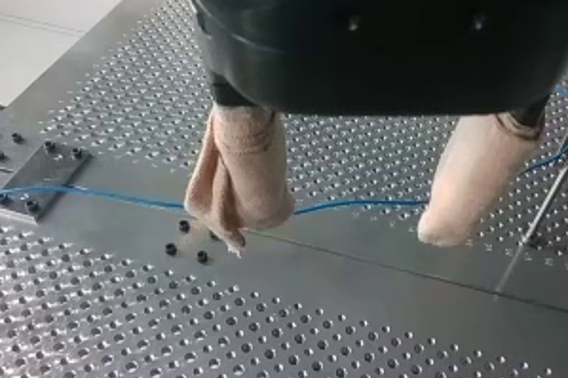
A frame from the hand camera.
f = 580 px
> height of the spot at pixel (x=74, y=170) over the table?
0.000 m
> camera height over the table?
0.437 m
